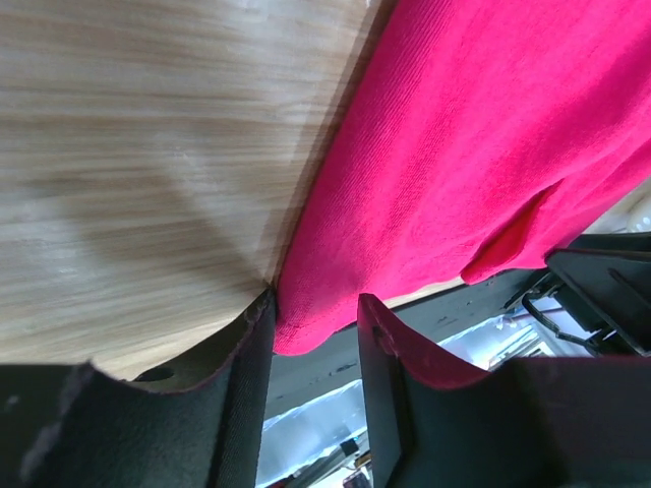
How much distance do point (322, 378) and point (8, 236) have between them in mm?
220

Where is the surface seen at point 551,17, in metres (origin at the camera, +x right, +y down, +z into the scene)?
(0.056, -0.057, 0.099)

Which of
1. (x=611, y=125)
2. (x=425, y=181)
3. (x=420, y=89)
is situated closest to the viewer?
(x=420, y=89)

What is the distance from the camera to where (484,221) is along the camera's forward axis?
16.9cm

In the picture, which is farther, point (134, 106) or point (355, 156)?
point (355, 156)

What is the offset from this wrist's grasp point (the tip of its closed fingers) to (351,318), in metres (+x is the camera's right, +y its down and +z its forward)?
(0.014, 0.014, 0.026)

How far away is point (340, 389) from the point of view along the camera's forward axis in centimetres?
31.3

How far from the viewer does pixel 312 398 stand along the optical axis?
29.3 cm

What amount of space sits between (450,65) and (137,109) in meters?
0.068

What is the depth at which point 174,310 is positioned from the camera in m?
0.125

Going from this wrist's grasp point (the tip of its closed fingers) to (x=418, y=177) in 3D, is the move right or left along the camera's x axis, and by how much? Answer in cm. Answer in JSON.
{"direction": "right", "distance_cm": 3.1}

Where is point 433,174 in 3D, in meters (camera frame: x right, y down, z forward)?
(0.033, -0.022, 0.123)

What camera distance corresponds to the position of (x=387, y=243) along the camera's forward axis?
0.455 feet

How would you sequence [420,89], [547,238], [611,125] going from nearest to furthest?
1. [420,89]
2. [611,125]
3. [547,238]

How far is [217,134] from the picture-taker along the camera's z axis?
0.082m

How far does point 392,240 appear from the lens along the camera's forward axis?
0.139 m

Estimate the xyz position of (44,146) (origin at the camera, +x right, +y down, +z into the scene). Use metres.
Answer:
(-0.047, -0.017, 0.066)

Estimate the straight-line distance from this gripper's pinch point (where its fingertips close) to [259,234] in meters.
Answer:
0.043

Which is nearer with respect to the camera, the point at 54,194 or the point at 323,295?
the point at 54,194

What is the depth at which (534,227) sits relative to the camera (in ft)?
0.670

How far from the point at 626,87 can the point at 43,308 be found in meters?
0.194

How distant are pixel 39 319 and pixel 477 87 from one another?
0.127 m

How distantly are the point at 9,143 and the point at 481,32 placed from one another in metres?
0.096

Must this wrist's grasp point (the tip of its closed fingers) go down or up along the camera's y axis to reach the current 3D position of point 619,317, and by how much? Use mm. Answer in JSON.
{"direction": "down", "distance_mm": 28}

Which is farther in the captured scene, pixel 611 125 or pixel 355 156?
pixel 611 125

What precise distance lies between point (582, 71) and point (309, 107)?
0.321 ft

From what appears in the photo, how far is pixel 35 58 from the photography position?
0.183ft
